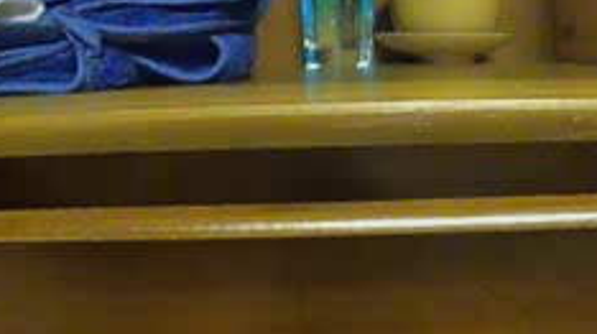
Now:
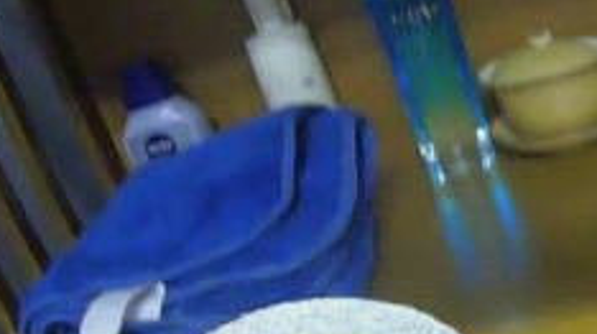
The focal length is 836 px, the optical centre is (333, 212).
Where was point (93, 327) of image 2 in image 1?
out of view
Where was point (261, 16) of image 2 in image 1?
out of view
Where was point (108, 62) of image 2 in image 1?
out of view
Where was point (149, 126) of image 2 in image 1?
out of view
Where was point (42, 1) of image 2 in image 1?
out of view
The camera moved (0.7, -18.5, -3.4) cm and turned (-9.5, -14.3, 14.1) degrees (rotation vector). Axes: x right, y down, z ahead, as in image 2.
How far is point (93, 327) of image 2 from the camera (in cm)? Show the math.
In image 1: out of view, so can't triangulate
Depth by eye ≈ 39.1 cm
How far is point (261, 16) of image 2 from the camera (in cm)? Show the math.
In image 1: out of view, so can't triangulate
Depth by eye ≈ 54.8 cm
